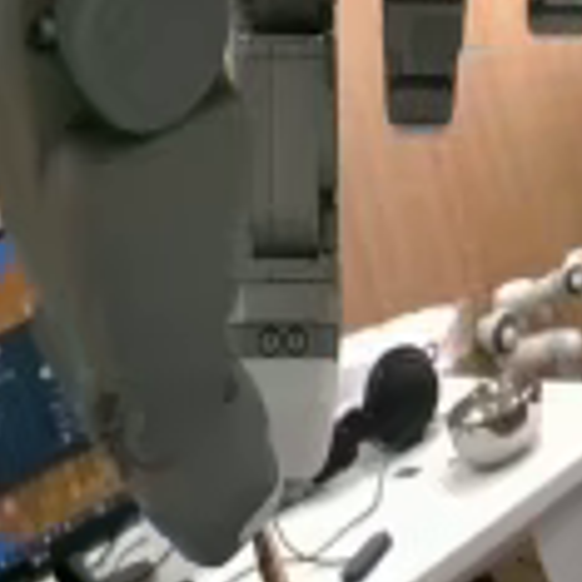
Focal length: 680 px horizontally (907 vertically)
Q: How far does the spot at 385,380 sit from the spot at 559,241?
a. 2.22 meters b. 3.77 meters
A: a
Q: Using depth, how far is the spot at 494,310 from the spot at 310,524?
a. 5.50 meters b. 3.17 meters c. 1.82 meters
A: c
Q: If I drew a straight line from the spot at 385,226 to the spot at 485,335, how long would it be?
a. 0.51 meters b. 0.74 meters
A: a
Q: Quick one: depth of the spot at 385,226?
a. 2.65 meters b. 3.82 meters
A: a
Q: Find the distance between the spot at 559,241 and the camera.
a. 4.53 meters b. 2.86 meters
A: b
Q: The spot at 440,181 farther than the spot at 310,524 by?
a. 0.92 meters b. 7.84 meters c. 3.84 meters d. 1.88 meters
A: d
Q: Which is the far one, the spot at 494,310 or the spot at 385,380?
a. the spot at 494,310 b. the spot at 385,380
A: a
